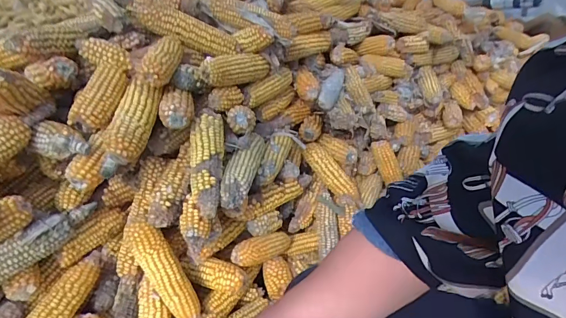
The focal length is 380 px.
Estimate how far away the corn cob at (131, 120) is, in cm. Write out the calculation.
Edge pixels: (152, 84), (104, 178)
Physical size ≈ 14.2 cm
Size in the image = √((152 - 104)² + (178 - 84)²) = 106 px
Distance = focal length × physical size / size in the image = 380 × 14.2 / 106 = 50.9 cm
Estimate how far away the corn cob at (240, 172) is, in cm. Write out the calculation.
Edge pixels: (255, 133), (225, 210)
Physical size ≈ 13.4 cm
Size in the image = √((255 - 225)² + (210 - 133)²) = 83 px
Distance = focal length × physical size / size in the image = 380 × 13.4 / 83 = 61.3 cm
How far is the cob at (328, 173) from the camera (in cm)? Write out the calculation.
Edge pixels: (305, 145), (357, 203)
Physical size ≈ 17.1 cm
Size in the image = √((357 - 305)² + (203 - 145)²) = 78 px
Distance = focal length × physical size / size in the image = 380 × 17.1 / 78 = 83.3 cm
